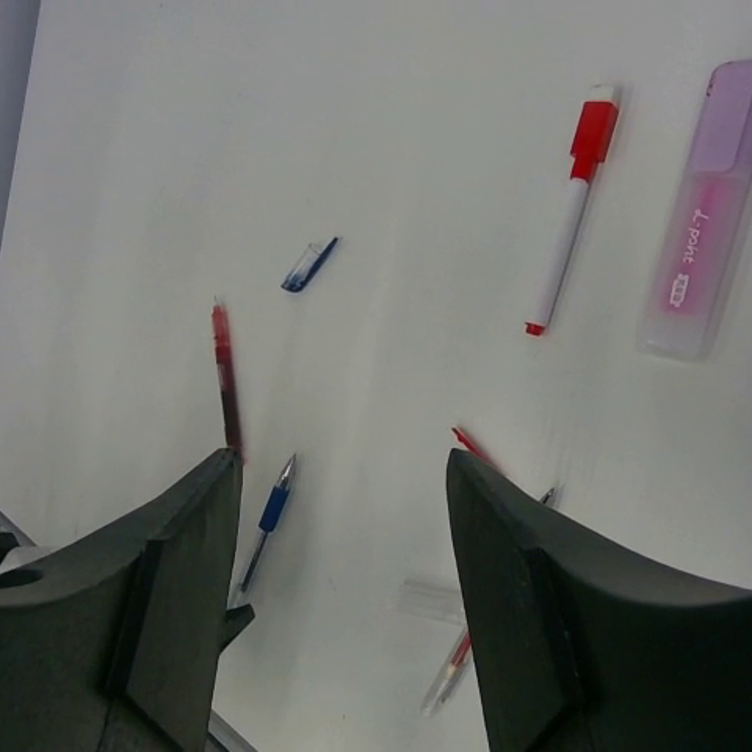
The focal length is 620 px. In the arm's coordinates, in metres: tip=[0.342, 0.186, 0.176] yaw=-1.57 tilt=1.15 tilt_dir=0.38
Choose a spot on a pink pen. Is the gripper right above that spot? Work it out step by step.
Pink pen: pixel (680, 320)
Spot straight below the gripper: (581, 464)
Offset right in the image ≈ 0.046 m
Offset up in the image ≈ 0.057 m
Image right, in the arm's axes = (cos(yaw), sin(yaw)) = (cos(-1.57), sin(-1.57)) = (0.001, -1.000)
Image up, in the arm's axes = (-sin(yaw), cos(yaw)) = (1.000, 0.001)
Move = offset right × image right + offset up × image up = 0.046 × (0.001, -1.000) + 0.057 × (1.000, 0.001) = (0.057, -0.046) m
New position = tip + move = (0.342, 0.186) + (0.057, -0.046) = (0.399, 0.140) m
Distance to move = √(0.057² + (-0.046)²) = 0.073 m
Lined up (within 0.02 m)? 0.073 ≥ 0.02, so no
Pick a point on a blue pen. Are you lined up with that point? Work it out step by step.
Blue pen: pixel (284, 486)
Spot straight below the gripper: (581, 464)
Offset right in the image ≈ -0.185 m
Offset up in the image ≈ -0.012 m
Image right, in the arm's axes = (cos(yaw), sin(yaw)) = (cos(-1.57), sin(-1.57)) = (0.001, -1.000)
Image up, in the arm's axes = (-sin(yaw), cos(yaw)) = (1.000, 0.001)
Move = offset right × image right + offset up × image up = -0.185 × (0.001, -1.000) + (-0.012) × (1.000, 0.001) = (-0.012, 0.185) m
New position = tip + move = (0.342, 0.186) + (-0.012, 0.185) = (0.330, 0.371) m
Distance to move = √((-0.012)² + 0.185²) = 0.185 m
Lined up (within 0.02 m)? 0.185 ≥ 0.02, so no
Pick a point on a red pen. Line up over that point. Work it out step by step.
Red pen: pixel (221, 321)
Spot straight below the gripper: (581, 464)
Offset right in the image ≈ -0.245 m
Offset up in the image ≈ 0.102 m
Image right, in the arm's axes = (cos(yaw), sin(yaw)) = (cos(-1.57), sin(-1.57)) = (0.001, -1.000)
Image up, in the arm's axes = (-sin(yaw), cos(yaw)) = (1.000, 0.001)
Move = offset right × image right + offset up × image up = -0.245 × (0.001, -1.000) + 0.102 × (1.000, 0.001) = (0.102, 0.245) m
New position = tip + move = (0.342, 0.186) + (0.102, 0.245) = (0.444, 0.431) m
Distance to move = √(0.102² + 0.245²) = 0.265 m
Lined up to begin with (within 0.02 m)? 0.265 ≥ 0.02, so no
